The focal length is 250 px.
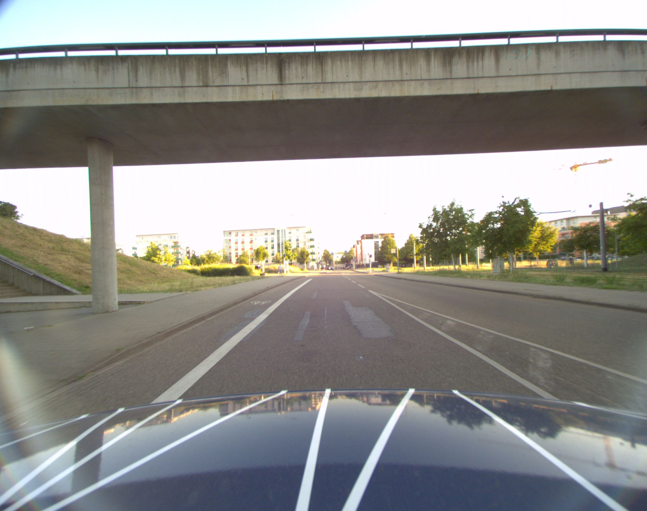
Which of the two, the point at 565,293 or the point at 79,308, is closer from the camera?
the point at 79,308

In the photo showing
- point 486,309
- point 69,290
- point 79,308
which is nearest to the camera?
point 486,309

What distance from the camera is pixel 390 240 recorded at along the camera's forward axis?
68082 millimetres

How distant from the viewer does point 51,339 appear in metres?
5.56

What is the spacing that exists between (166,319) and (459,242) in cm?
2440

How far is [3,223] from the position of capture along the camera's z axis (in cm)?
1773

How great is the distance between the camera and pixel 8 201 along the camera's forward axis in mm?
18909

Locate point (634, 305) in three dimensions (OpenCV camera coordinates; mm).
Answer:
(10048, 1618, 7678)

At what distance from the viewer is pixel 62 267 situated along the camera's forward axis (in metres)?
15.4

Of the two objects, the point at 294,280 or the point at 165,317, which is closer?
the point at 165,317

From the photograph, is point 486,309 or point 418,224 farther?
point 418,224

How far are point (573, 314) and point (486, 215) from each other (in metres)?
12.9

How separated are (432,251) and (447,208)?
577 cm

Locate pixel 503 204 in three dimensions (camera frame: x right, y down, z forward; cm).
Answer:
(1625, -455, 2202)

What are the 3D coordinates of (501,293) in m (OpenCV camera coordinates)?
(8.67, 1.85, 11.78)

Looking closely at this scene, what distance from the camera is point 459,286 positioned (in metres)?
15.1

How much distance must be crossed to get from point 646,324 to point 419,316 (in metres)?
5.26

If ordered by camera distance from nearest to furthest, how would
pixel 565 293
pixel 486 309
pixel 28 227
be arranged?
pixel 486 309 < pixel 565 293 < pixel 28 227

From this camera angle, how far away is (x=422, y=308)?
27.7 ft

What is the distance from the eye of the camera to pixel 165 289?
16.2 metres

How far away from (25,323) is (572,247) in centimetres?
4319

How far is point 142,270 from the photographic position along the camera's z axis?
22.5 meters

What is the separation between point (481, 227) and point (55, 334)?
880 inches
